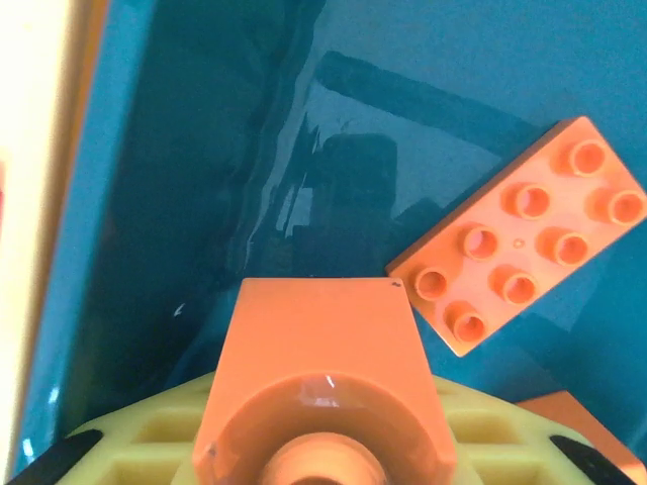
(1) Estimate the distance between the camera and the spot at pixel (511, 73). [m]
Solution: Approximately 0.106 m
(2) Depth of the spot at pixel (214, 279) from the viewer in m?
Solution: Approximately 0.107 m
(3) How far off is the spot at pixel (624, 420) from whoever took this picture in m?
Solution: Approximately 0.120 m
(4) At what distance from the camera does the spot at pixel (338, 150) appear in m?
Solution: Approximately 0.111 m
(5) At what distance from the camera does the spot at pixel (296, 37) appear in m?
Solution: Approximately 0.101 m
(6) Along the viewing direction, how far away is the spot at pixel (361, 264) in m?
Solution: Approximately 0.117 m
